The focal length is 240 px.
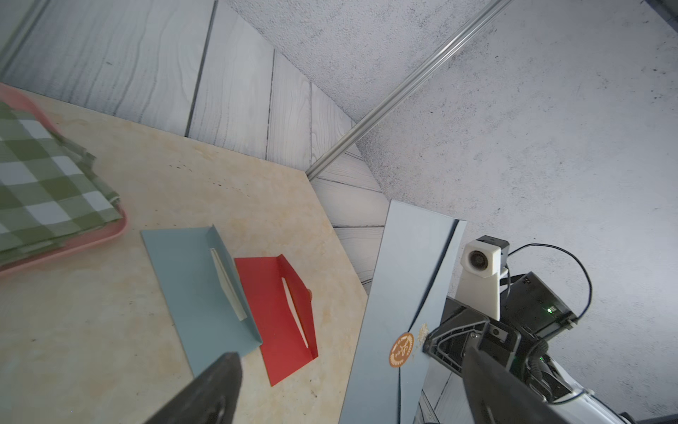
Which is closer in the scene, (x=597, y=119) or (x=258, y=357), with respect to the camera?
(x=258, y=357)

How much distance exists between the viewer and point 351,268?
0.82 m

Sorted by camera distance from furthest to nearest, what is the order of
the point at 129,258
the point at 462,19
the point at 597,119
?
the point at 462,19, the point at 597,119, the point at 129,258

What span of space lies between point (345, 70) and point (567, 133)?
1.885ft

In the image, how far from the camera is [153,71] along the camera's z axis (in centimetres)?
39.6

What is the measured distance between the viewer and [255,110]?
0.57 meters

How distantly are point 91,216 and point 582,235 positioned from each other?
3.080ft

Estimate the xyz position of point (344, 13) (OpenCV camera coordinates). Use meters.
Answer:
(-0.006, -0.410, 0.491)

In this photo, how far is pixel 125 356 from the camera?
266 mm

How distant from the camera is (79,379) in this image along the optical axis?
0.23 metres

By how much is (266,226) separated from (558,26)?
85.8 centimetres

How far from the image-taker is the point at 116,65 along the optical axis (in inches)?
14.32

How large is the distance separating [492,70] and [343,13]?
44.7cm

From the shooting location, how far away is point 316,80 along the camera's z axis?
592 mm

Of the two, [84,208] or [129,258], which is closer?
[84,208]

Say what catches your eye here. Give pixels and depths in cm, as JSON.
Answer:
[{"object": "red opened envelope", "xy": [275, 312], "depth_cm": 46.2}, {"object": "held envelope", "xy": [404, 285], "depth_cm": 17.7}, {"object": "round orange seal", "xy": [400, 350], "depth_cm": 19.3}]

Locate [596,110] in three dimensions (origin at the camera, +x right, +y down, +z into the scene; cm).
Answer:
(59.3, -25.7, 56.3)

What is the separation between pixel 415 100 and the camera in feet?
2.49
